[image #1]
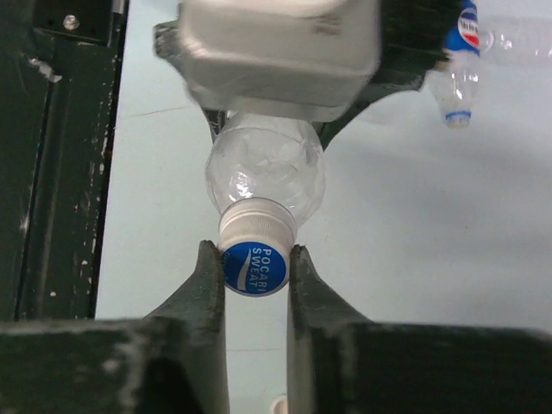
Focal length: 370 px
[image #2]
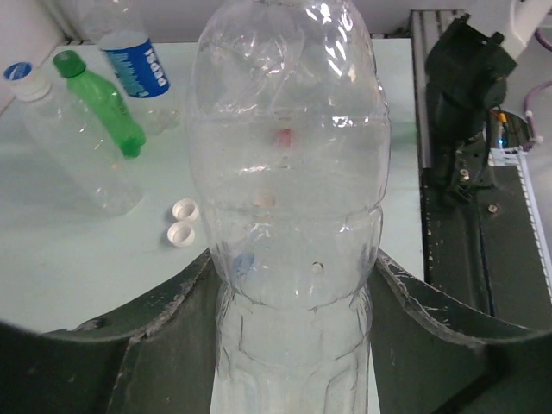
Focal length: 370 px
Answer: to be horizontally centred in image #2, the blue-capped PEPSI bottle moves right.
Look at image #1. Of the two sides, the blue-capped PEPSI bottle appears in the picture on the right.
